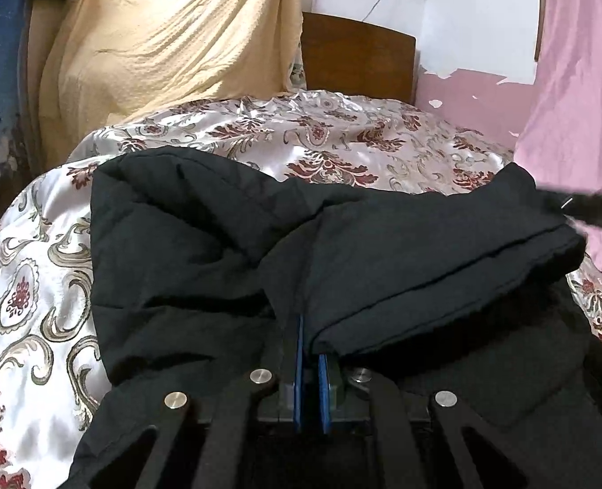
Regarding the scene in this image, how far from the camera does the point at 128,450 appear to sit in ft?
0.136

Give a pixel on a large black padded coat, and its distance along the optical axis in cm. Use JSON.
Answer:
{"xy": [188, 263], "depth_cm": 16.1}

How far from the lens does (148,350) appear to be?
4.76 inches

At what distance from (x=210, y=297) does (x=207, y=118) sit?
556mm

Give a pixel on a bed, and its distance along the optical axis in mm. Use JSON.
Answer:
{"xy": [303, 129], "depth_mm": 545}

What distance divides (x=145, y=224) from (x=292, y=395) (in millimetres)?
164

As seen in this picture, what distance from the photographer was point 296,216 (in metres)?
0.155

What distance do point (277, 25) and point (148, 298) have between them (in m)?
1.438

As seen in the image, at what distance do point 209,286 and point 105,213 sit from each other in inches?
4.61

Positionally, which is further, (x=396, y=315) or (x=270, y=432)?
(x=396, y=315)

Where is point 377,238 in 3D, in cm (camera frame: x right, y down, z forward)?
(3.7, -0.3, 13.0)

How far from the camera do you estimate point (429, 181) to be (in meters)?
0.493

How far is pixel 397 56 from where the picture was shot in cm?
126.9

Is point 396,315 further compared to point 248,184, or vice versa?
point 248,184

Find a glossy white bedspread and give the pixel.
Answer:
(23, 299)

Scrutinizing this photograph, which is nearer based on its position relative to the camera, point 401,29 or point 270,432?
point 270,432

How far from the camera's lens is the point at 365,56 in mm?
1248

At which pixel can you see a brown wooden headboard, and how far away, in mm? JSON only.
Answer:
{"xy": [357, 58], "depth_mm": 1251}

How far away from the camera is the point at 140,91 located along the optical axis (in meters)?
0.719

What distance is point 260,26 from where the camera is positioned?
890mm

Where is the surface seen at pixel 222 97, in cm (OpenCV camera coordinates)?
(-28.0, -52.2, 84.4)
